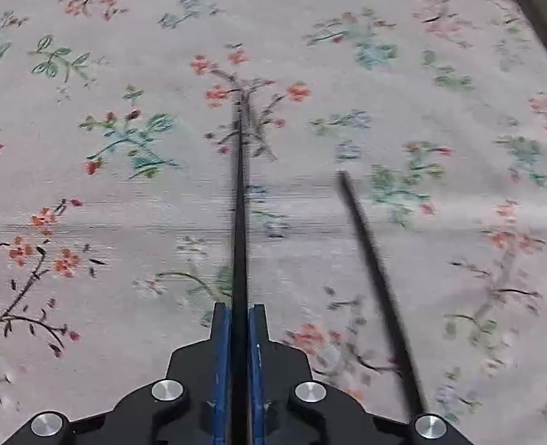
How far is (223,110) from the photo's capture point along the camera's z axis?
0.500 feet

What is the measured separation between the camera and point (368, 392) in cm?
12.7

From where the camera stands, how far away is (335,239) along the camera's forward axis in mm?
144

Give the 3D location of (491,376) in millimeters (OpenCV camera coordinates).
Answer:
(95, 65, 136)

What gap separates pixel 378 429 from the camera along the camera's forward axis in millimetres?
73

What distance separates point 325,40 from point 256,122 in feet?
0.21

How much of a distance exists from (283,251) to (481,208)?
3.87 inches

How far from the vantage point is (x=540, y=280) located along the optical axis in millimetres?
155

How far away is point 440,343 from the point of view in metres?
0.14

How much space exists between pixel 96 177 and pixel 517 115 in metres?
0.22

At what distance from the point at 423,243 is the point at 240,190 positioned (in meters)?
0.08

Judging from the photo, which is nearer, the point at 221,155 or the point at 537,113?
the point at 221,155

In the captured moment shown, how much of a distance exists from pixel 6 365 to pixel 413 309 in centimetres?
15.4

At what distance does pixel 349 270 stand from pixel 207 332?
0.06 m

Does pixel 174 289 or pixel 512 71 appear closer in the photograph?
pixel 174 289

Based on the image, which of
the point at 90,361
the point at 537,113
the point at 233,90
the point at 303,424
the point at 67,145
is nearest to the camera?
the point at 303,424

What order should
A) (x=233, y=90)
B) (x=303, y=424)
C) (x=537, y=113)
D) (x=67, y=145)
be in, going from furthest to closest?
1. (x=537, y=113)
2. (x=233, y=90)
3. (x=67, y=145)
4. (x=303, y=424)

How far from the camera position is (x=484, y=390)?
134mm

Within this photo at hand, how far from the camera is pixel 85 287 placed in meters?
0.12

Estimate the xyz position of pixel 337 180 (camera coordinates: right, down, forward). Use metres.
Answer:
(0.026, -0.017, 0.152)

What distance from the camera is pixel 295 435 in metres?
0.07

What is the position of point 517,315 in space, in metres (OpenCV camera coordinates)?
(0.113, 0.042, 0.147)

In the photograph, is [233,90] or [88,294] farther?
[233,90]
